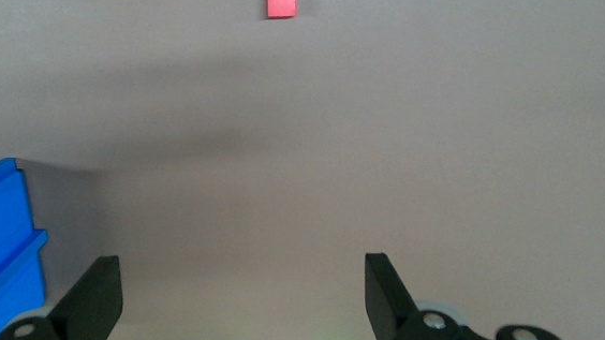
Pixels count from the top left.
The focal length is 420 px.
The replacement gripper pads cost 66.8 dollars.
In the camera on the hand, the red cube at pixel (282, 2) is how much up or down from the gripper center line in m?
up: 0.151 m
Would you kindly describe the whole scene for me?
The photo shows a mostly bare, plain greyish surface with soft shadows on it. There is a small red block near the top and a bright blue object on the left. Two black gripper fingers reach in from the bottom.
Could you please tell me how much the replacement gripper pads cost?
The replacement gripper pads cost 66.8 dollars.
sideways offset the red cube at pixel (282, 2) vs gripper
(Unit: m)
right: 0.029 m
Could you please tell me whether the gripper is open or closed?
It is open.
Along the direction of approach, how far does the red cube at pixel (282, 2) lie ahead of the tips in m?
0.364 m
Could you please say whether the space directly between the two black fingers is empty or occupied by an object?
The space between the two black fingers is empty.
